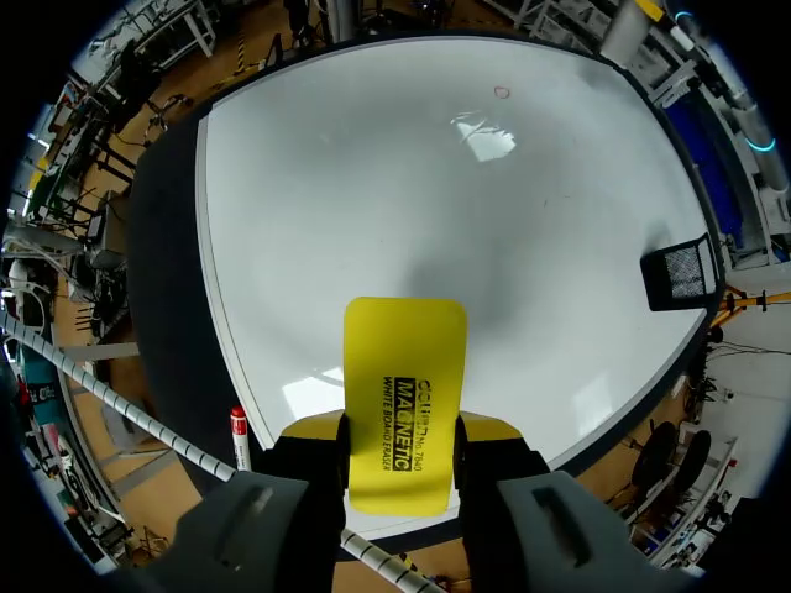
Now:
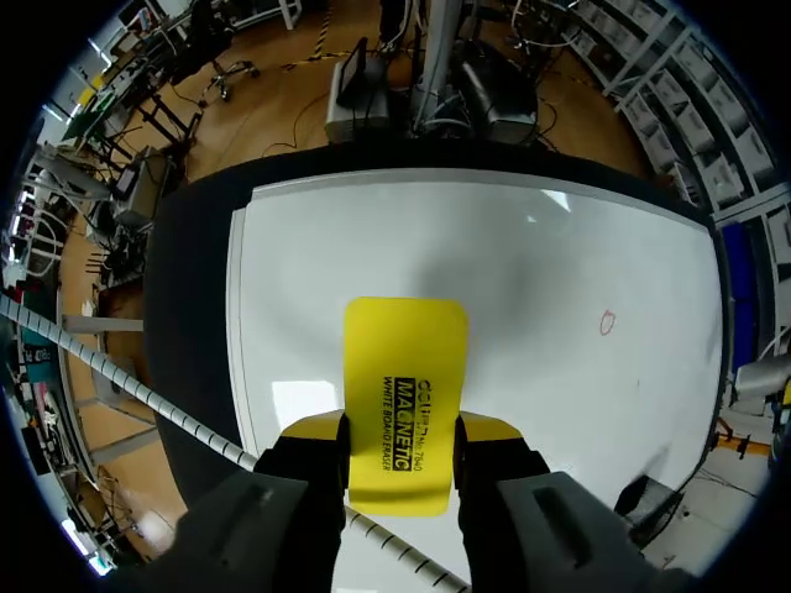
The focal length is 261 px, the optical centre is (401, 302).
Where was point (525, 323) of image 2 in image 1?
[419, 94]
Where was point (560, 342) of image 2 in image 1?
[458, 101]
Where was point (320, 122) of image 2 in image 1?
hidden
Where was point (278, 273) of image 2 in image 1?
[234, 128]
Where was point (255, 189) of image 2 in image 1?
[214, 104]
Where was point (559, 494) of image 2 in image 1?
on the gripper
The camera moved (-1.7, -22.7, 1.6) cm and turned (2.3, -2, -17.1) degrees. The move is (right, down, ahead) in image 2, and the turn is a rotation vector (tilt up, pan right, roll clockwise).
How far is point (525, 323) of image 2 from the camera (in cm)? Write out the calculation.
Same point in image 1: (419, 94)
Lens distortion: too large to triangulate
Depth by eye ≈ 21.5 cm
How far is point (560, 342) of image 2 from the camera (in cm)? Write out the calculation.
Same point in image 1: (458, 101)
Lens distortion: too large to triangulate
Depth by eye ≈ 21.4 cm
